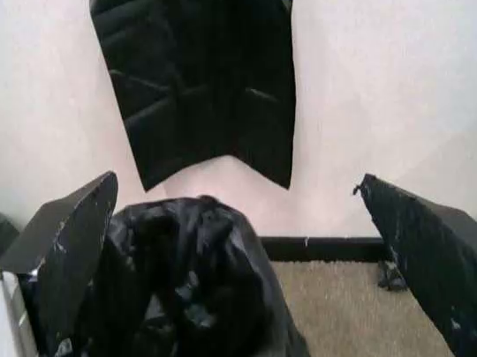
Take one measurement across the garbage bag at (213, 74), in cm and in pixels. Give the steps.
True size ≈ 26.2 cm
Opposite edges: (109, 76), (293, 73)
Size in pixels = sqrt((293 - 109)^2 + (76 - 73)^2) = 184 px
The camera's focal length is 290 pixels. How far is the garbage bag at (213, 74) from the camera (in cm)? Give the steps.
Distance from the camera = focal length * true size / size in pixels = 290 * 26.2 / 184 = 41.3 cm
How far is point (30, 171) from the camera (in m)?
0.64
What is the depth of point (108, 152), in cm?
57.9
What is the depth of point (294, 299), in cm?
59.9
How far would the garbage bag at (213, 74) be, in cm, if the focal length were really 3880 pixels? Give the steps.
Distance from the camera = focal length * true size / size in pixels = 3880 * 26.2 / 184 = 552.5 cm
